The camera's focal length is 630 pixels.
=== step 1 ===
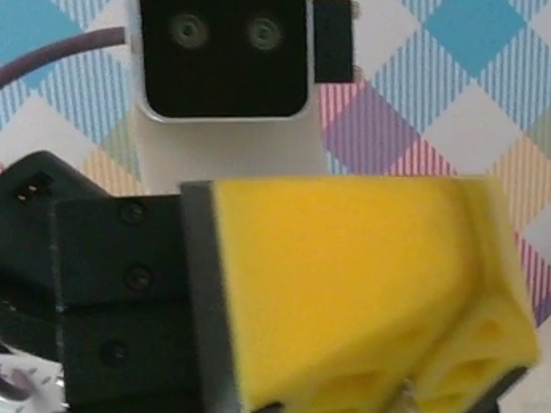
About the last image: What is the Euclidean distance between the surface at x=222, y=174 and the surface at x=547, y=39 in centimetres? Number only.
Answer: 66.5
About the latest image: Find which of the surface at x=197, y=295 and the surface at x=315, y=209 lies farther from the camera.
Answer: surface at x=197, y=295
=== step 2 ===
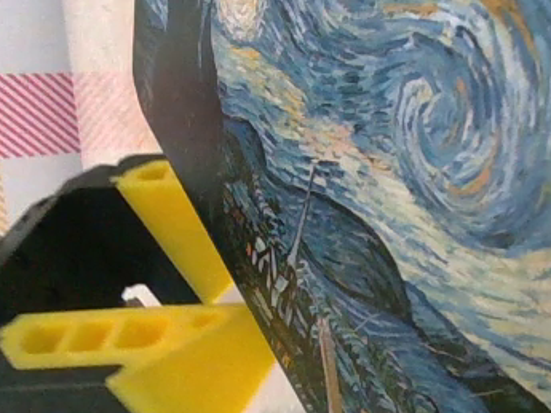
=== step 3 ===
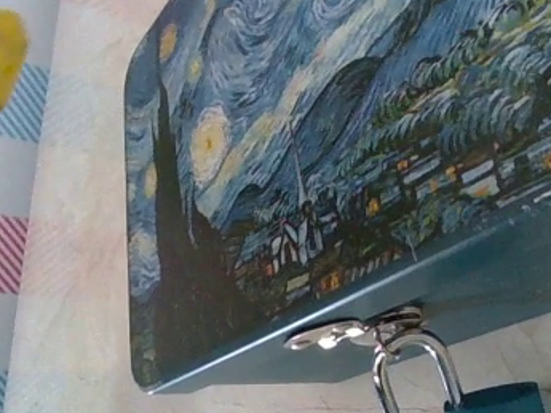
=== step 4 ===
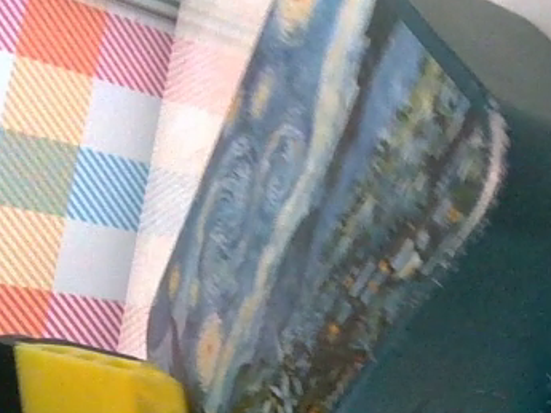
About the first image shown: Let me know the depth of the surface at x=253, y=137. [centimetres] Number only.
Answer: 16.1
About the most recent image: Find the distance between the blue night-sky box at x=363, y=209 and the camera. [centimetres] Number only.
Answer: 11.6
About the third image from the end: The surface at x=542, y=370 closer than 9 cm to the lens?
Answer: yes
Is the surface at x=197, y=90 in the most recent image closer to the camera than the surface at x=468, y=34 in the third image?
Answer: no
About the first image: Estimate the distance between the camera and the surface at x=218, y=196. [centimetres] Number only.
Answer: 8.9
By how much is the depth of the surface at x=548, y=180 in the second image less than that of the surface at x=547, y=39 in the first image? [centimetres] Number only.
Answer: 64.9
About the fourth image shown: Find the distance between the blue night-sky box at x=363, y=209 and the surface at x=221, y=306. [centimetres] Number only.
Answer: 7.5
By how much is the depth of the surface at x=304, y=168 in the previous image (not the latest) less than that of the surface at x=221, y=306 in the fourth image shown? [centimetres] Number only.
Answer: 3.8
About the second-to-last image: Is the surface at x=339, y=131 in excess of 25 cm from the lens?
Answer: no
